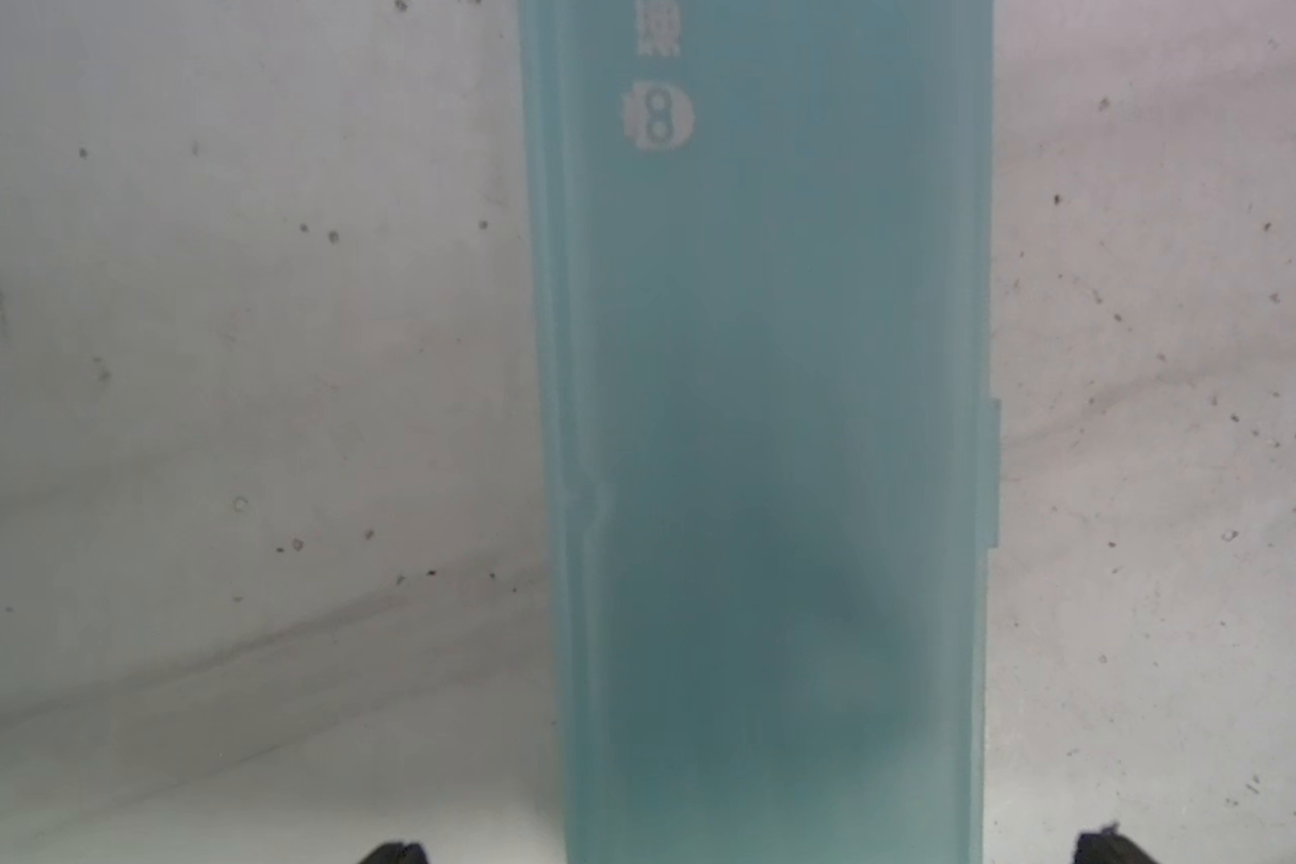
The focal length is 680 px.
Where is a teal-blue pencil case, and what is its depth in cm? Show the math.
Position in the image: (767, 499)
Edges: (547, 476), (993, 473)
Span in pixels = sqrt((993 - 547)**2 + (476 - 473)**2) = 446 px
Real span ~ 8.4 cm
Depth = focal length * real span / span in pixels = 680 * 8.4 / 446 = 12.8 cm
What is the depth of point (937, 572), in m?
0.134
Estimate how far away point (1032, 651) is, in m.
0.141
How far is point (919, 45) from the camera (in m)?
0.119
